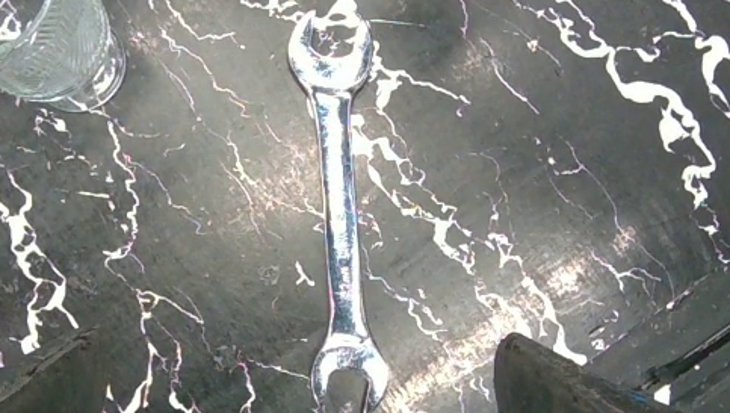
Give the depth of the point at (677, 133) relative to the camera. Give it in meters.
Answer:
0.387m
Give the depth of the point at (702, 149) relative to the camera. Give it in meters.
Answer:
0.387m
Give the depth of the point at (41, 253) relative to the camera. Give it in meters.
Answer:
0.358m
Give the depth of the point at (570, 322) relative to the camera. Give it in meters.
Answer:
0.373m
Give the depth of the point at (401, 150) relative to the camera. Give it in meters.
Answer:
0.376m
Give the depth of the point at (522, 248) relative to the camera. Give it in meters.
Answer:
0.375m
